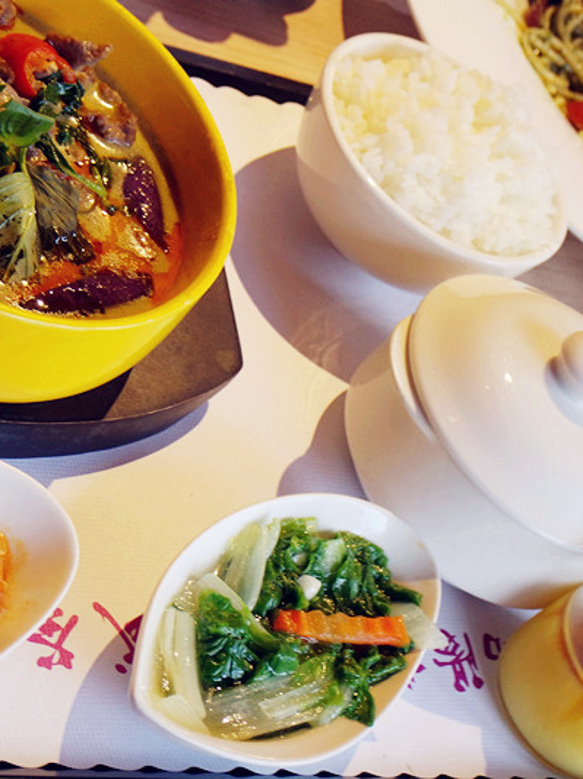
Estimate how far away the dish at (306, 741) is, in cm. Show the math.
Endpoints: (141, 619), (437, 619)
Actual span ≈ 9.1 cm
Apparent span = 437 − 141 = 296 px
Focal length ≈ 1660 px
Distance = focal length × actual span ÷ apparent span = 1660 × 9.1 ÷ 296 = 51.0 cm
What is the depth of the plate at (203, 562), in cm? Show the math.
Endpoints: (141, 619), (437, 619)
Actual span ≈ 9.1 cm
Apparent span = 437 − 141 = 296 px
Distance = focal length × actual span ÷ apparent span = 1660 × 9.1 ÷ 296 = 51.0 cm
